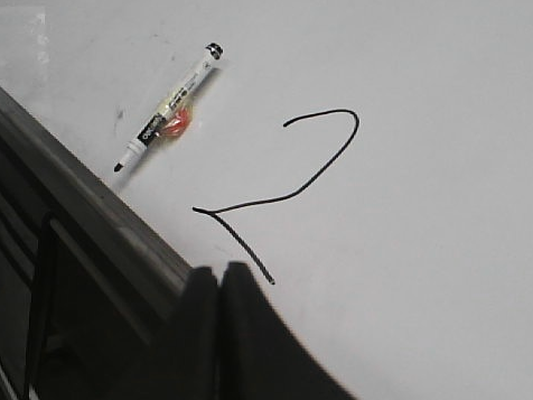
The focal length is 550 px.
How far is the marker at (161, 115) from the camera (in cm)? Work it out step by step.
Physical span ≈ 13.7 cm
Endpoints: (116, 171), (219, 46)
Apparent span = √((219 - 116)² + (171 - 46)²) = 162 px
Distance from the camera = focal length · physical span / apparent span = 550 · 13.7 / 162 = 46.5 cm
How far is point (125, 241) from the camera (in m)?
0.408
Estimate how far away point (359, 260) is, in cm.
32.2
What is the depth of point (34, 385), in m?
0.724
